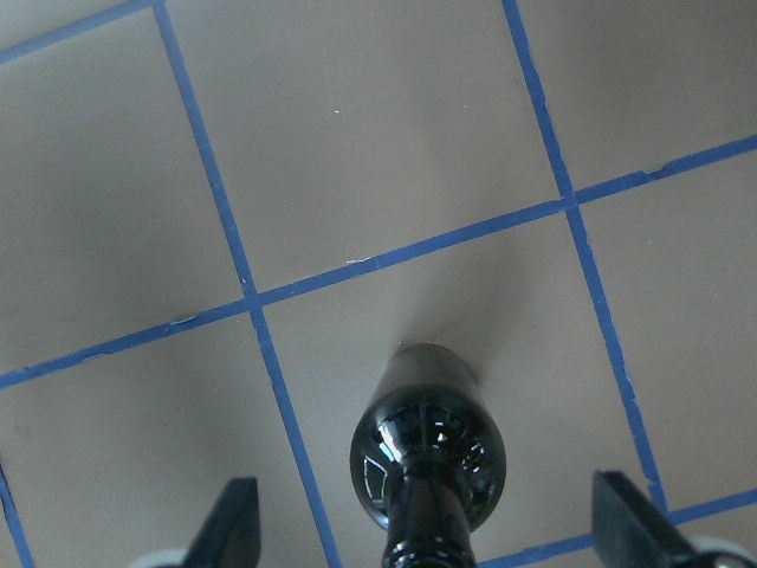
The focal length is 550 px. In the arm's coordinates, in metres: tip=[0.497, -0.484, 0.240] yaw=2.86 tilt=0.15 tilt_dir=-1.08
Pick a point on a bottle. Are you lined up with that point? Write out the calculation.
Bottle: at (427, 452)
Going straight down, the gripper lands at: (428, 420)
Error right in the picture ≈ 0.000 m
Error up in the picture ≈ -0.012 m
Picture right, in the arm's axes = (cos(yaw), sin(yaw)) = (cos(2.86), sin(2.86)) = (-0.961, 0.278)
Picture up, in the arm's axes = (-sin(yaw), cos(yaw)) = (-0.278, -0.961)
Move = error right × picture right + error up × picture up = 0.000 × (-0.961, 0.278) + (-0.012) × (-0.278, -0.961) = (0.003, 0.012) m
New position = tip + move = (0.497, -0.484) + (0.003, 0.012) = (0.500, -0.472) m
Length of the move = √(0.003² + 0.012²) = 0.012 m
Lined up (within 0.02 m)? 0.012 < 0.02, so yes
